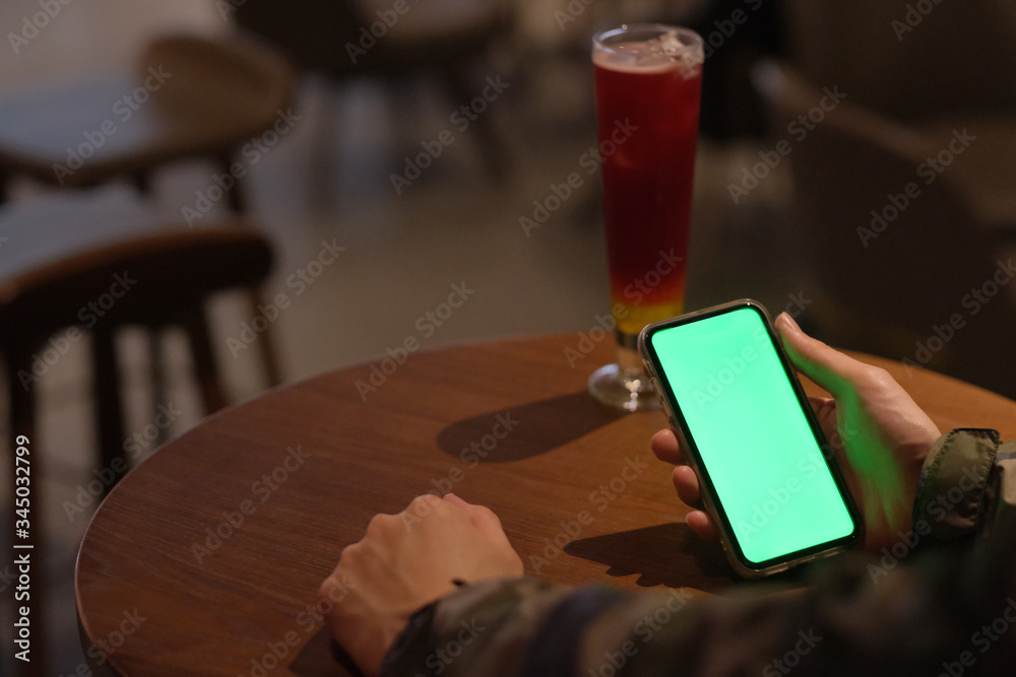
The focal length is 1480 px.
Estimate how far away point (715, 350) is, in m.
0.788
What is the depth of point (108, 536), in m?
0.780
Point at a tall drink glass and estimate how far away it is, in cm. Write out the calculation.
Pixel: (644, 186)
Opposite edges: (632, 408), (653, 24)
Span in the image = sqrt((653 - 632)^2 + (408 - 24)^2) = 385 px
Real span ≈ 22.5 cm
Distance from the camera = focal length * real span / span in the image = 1480 * 22.5 / 385 = 86.5 cm
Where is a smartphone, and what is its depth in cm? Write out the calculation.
Pixel: (751, 438)
Opposite edges: (690, 313), (810, 558)
Span in the image = sqrt((810 - 690)^2 + (558 - 313)^2) = 273 px
Real span ≈ 14.2 cm
Distance from the camera = focal length * real span / span in the image = 1480 * 14.2 / 273 = 77.0 cm
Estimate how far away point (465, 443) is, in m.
0.848
